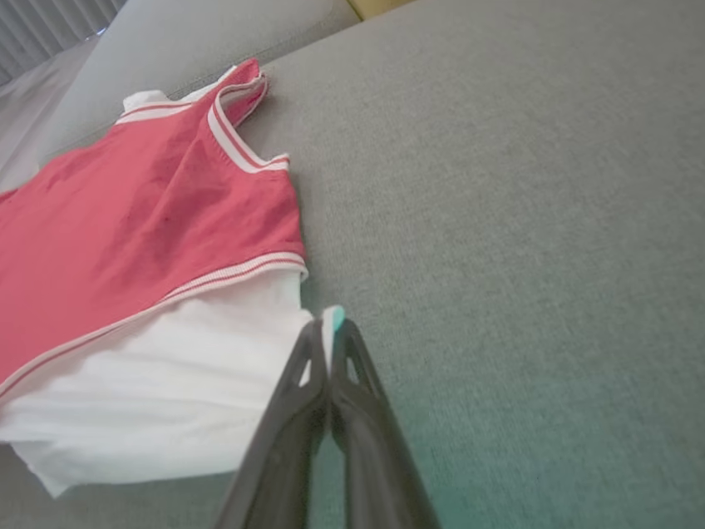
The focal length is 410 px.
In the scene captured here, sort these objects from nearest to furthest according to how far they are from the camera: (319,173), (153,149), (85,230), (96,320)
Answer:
1. (96,320)
2. (319,173)
3. (85,230)
4. (153,149)

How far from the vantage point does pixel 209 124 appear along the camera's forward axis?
27.8cm

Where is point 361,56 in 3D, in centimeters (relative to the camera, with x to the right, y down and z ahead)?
(0.6, -16.2, 33.5)

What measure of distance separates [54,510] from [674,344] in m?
0.263

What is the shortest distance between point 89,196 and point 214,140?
12.3 centimetres

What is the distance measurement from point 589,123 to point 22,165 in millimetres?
2171

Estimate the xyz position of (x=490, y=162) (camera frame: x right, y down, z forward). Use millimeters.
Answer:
(69, -51, 215)

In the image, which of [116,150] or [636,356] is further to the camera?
[116,150]

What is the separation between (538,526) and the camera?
12.4 cm

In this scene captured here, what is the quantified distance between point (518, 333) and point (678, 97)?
14.9 cm

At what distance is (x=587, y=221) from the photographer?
0.586ft

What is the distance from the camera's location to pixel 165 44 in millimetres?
650

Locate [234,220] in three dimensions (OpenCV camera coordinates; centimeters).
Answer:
(-6.5, -2.4, 22.4)

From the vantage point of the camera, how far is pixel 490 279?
0.176 metres

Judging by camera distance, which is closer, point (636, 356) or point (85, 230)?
point (636, 356)

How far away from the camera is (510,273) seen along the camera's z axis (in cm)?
17.5

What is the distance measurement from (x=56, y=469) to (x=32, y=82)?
12.356 ft

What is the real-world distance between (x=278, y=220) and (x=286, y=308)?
6.5cm

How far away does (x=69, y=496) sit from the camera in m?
0.170

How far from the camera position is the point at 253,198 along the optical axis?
229mm

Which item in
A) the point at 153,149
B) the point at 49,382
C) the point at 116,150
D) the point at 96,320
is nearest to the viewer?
the point at 49,382

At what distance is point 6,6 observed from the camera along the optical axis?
2.946 metres
